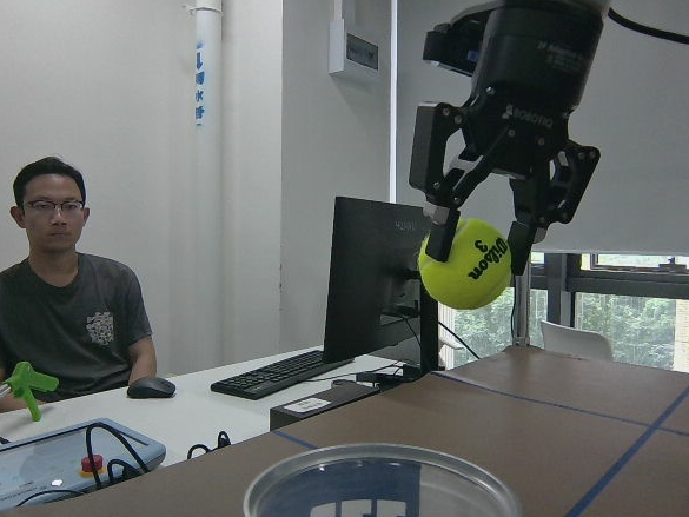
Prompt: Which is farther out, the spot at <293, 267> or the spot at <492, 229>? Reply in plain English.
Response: Checking the spot at <293, 267> against the spot at <492, 229>, the farther from the camera turns out to be the spot at <293, 267>.

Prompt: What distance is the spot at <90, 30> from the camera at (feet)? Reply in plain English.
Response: The camera is separated from the spot at <90, 30> by 7.7 feet.

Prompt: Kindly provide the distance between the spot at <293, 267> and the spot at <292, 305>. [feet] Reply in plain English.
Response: The distance of the spot at <293, 267> from the spot at <292, 305> is about 0.6 feet.

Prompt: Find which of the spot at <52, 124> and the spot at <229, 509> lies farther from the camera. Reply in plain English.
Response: Depth comparison of the spot at <52, 124> and the spot at <229, 509>: the farther is the spot at <52, 124>.

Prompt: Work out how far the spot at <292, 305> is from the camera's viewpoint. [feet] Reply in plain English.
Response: The depth of the spot at <292, 305> is 8.0 feet.

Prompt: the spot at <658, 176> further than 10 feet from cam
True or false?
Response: false

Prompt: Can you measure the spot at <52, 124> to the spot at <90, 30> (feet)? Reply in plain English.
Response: The estimated distance from the spot at <90, 30> to the spot at <52, 124> is 1.5 feet.

